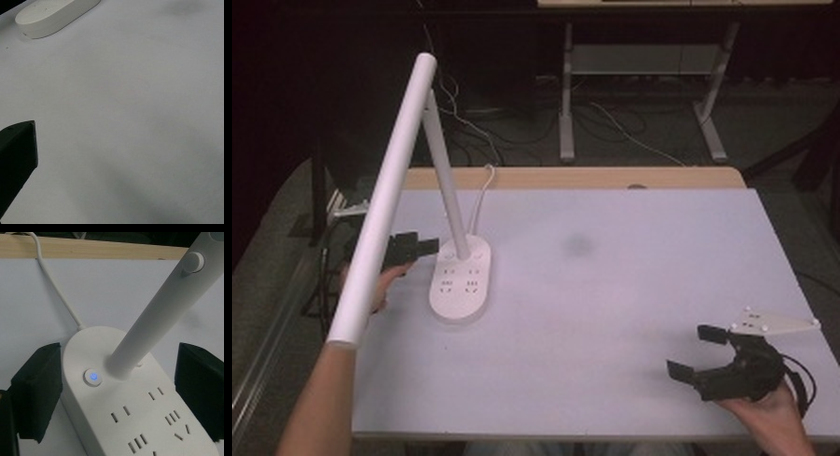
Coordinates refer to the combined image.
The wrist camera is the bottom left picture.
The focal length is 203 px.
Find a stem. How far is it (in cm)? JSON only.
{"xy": [155, 321], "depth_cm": 12.9}
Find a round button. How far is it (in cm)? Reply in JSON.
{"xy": [92, 378], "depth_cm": 16.8}
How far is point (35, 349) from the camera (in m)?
0.202
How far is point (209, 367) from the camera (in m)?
0.078
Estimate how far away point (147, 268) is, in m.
0.402
